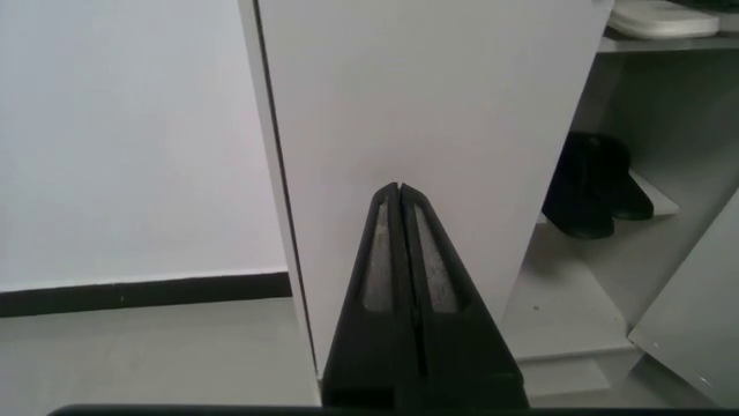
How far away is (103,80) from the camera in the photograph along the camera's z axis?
512 mm

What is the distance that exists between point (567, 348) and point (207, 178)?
61.2 cm

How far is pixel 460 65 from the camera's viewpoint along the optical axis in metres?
0.269

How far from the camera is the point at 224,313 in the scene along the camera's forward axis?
753 mm

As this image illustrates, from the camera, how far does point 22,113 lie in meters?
0.529

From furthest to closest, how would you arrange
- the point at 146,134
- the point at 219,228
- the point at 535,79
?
the point at 219,228
the point at 146,134
the point at 535,79

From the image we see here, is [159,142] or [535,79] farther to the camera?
[159,142]

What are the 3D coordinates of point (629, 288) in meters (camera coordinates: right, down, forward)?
(0.399, 0.113, 0.572)

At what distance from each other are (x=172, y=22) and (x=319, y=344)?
17.33 inches

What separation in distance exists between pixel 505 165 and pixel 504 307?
202 millimetres

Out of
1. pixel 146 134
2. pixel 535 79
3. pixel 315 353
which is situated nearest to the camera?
pixel 535 79

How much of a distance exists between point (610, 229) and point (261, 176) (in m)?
0.493

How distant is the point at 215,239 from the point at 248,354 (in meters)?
0.217

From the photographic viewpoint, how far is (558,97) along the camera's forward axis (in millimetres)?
294

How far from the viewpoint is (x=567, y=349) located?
0.555 metres

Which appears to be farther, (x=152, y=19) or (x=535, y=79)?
(x=152, y=19)

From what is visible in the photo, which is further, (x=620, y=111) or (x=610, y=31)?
(x=620, y=111)

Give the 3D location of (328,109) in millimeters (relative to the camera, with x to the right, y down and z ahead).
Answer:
(-28, -75, 274)

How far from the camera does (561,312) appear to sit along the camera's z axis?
23.66 inches

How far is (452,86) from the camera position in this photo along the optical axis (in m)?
0.277

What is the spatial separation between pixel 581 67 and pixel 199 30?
1.464 feet

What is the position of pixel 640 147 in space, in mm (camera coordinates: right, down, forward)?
(393, -95, 541)

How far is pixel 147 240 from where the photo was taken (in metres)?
0.677
